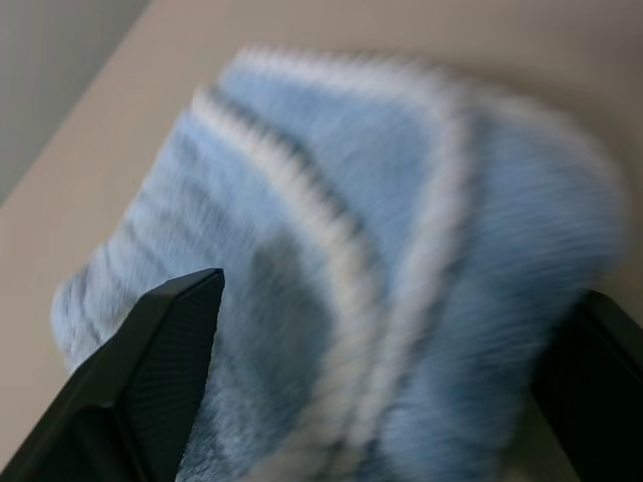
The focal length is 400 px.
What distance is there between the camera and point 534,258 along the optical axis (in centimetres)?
6.9

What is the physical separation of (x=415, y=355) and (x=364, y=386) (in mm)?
12

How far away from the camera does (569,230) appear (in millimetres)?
68

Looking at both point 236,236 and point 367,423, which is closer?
point 367,423

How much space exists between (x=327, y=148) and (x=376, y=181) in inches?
0.76

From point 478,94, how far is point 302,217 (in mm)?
48

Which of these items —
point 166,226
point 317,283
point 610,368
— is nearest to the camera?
point 610,368

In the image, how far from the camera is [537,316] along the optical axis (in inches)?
2.70

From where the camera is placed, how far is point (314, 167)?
99mm

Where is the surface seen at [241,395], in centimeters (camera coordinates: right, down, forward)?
(-1.8, 3.7, 9.4)

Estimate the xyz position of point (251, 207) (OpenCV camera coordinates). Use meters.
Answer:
(-0.019, -0.010, 0.114)

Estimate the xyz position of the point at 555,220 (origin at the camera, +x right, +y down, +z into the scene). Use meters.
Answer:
(0.042, -0.004, 0.069)

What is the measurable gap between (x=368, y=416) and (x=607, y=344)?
0.042 meters

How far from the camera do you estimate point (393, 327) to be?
2.98 inches

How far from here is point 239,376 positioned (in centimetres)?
9.6

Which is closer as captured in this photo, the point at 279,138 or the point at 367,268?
the point at 367,268

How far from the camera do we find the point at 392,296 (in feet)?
0.255

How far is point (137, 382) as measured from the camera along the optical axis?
6.0 cm

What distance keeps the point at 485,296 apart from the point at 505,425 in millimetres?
24

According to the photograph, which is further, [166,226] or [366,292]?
[166,226]

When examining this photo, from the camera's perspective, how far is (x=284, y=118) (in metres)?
0.123

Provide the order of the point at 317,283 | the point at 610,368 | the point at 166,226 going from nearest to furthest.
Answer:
the point at 610,368 → the point at 317,283 → the point at 166,226
